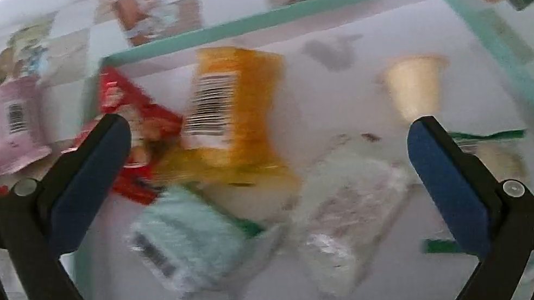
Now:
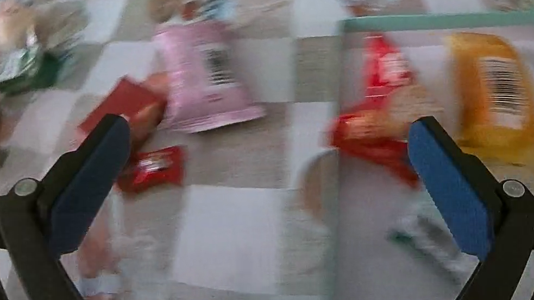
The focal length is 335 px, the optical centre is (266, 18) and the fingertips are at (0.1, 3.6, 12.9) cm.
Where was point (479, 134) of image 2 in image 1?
[202, 156]
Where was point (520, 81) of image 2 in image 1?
[230, 96]
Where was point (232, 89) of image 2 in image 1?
[24, 135]
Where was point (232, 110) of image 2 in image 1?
[29, 152]
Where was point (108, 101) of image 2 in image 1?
out of view
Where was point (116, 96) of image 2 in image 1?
out of view
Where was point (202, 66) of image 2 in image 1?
[6, 120]
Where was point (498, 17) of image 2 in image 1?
[275, 14]
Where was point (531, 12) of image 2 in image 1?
out of view
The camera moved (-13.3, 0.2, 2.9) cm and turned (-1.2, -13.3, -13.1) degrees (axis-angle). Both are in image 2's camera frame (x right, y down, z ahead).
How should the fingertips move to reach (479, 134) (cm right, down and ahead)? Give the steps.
Match in image 1: (202, 156)
Lens distortion: too large to triangulate
Depth ≈ 14.6 cm
Right of the camera ≈ 11.5 cm
Down from the camera ≈ 6.2 cm
From the fingertips = (right, down, depth) - fingertips = (11.5, 6.2, 14.6) - (0.1, 3.6, 12.9) = (11.4, 2.6, 1.7) cm
Between the fingers? no
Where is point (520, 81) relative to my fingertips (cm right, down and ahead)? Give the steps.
Match in image 1: (230, 96)
Lens distortion: too large to triangulate
Depth ≈ 15.0 cm
Right of the camera ≈ 14.7 cm
Down from the camera ≈ 3.6 cm
From the fingertips = (right, down, depth) - fingertips = (14.7, 3.6, 15.0) - (0.1, 3.6, 12.9) = (14.6, 0.0, 2.1) cm
Between the fingers? no
